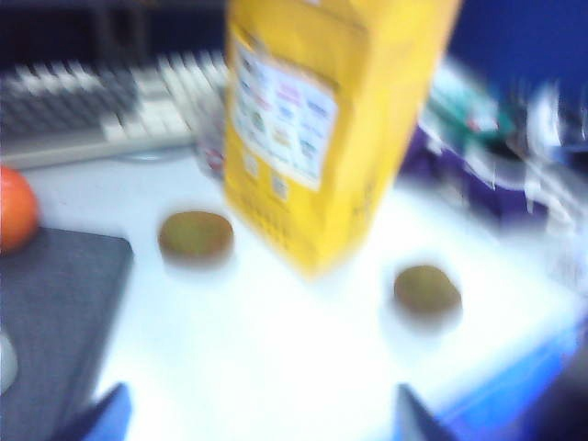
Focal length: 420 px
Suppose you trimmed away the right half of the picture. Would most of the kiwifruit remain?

No.

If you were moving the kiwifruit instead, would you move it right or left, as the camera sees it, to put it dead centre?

Left.

